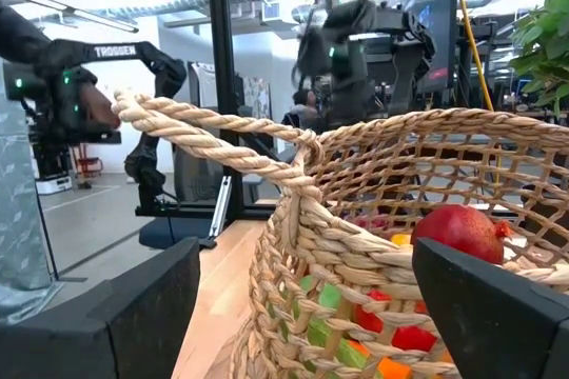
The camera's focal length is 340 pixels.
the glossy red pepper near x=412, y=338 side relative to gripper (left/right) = right
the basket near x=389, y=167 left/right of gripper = right
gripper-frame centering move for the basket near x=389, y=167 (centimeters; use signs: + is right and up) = [11.4, -5.6]
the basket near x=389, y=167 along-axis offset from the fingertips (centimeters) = 27.9
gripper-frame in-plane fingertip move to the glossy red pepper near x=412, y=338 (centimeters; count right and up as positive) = [5.2, -6.4]
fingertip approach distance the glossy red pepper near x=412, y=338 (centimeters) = 2.9
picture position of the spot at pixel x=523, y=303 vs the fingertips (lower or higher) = lower
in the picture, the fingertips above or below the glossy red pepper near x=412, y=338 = above
